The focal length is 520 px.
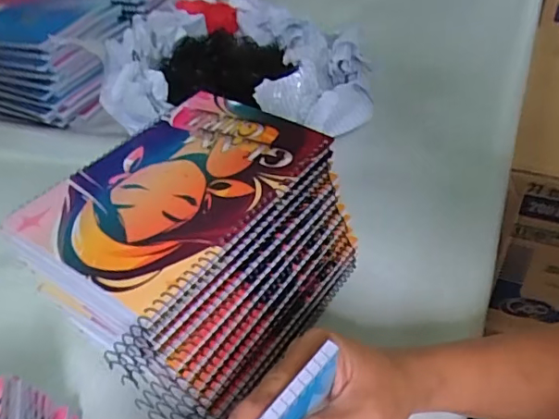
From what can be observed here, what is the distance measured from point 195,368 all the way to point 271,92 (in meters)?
0.352

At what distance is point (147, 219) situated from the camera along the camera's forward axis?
0.350m

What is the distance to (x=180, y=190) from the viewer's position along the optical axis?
370 millimetres

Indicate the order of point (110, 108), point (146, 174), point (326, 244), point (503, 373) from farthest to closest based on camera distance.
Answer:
point (110, 108), point (326, 244), point (146, 174), point (503, 373)

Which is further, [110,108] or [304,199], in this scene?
[110,108]

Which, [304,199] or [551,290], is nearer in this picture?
[304,199]

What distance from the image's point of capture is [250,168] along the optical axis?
0.379 meters

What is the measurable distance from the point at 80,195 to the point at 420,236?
0.310 metres

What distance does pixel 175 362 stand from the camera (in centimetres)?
32.4

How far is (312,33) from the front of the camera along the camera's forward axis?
24.97 inches

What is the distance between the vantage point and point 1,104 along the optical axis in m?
0.702

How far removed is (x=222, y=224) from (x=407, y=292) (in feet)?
0.667

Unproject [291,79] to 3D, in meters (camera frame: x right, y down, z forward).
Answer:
(0.015, -0.151, 0.601)

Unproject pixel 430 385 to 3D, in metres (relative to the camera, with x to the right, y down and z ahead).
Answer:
(0.093, 0.108, 0.315)

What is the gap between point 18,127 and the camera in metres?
0.694

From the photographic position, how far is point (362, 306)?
0.452 meters

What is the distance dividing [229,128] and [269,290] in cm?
13.4

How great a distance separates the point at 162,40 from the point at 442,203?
398 mm

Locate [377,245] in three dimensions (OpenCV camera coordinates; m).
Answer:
(0.095, 0.035, 0.500)

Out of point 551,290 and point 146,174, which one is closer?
point 146,174

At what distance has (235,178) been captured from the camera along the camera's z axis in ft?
1.224

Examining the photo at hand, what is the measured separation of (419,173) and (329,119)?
0.118 metres

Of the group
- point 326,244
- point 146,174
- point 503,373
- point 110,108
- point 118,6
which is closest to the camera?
point 503,373
